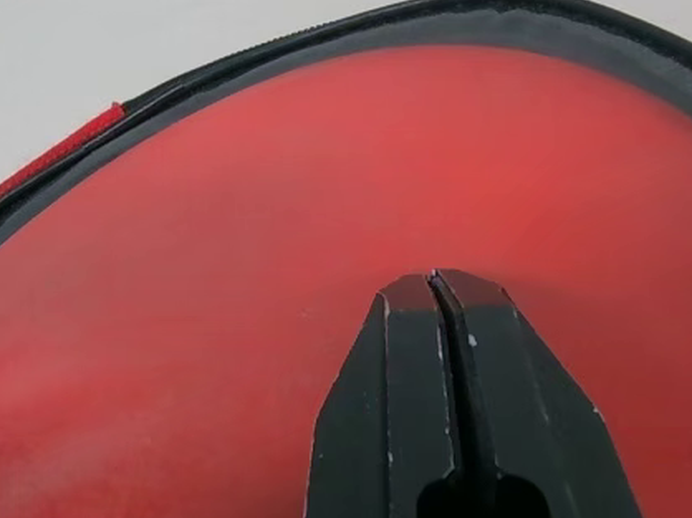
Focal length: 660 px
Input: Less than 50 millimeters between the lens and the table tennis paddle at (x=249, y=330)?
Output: No
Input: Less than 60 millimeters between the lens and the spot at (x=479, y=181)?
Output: No
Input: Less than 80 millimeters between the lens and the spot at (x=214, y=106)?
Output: No
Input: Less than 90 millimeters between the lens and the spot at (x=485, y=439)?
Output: Yes
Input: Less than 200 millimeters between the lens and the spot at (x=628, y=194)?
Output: Yes
